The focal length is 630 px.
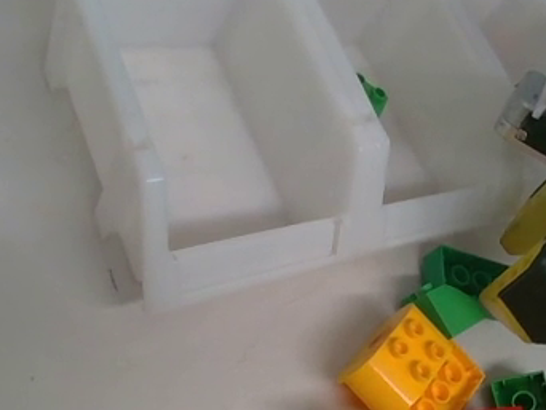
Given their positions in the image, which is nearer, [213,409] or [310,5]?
[213,409]

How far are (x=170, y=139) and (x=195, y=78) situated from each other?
5.0 cm

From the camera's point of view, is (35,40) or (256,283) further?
(35,40)

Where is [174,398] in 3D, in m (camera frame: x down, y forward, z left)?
(0.090, 0.290, 0.046)

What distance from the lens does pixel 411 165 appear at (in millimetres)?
434

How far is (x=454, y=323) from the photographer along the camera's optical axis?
34.1 cm

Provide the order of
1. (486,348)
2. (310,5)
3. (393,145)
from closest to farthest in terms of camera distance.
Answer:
(310,5)
(486,348)
(393,145)

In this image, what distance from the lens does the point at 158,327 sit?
30.4 cm

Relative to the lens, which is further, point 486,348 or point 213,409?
point 486,348

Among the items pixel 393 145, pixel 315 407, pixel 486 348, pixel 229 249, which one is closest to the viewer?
pixel 229 249

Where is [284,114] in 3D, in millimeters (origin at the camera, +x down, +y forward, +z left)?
(-50, 355, -7)

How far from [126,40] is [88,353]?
0.595ft

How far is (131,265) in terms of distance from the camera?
0.308 metres

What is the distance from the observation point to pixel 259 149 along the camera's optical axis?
0.382 metres

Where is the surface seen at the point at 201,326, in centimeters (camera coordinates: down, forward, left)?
(6.1, 31.3, 3.5)

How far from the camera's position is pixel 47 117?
33.6 centimetres

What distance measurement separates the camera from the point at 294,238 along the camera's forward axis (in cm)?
30.9

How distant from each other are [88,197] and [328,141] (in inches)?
4.92

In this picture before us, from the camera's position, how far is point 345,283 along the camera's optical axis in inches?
14.27

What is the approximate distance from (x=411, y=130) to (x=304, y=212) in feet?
0.438

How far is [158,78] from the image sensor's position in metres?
0.376

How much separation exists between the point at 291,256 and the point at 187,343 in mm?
67

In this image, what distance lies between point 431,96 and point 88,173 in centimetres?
23.6
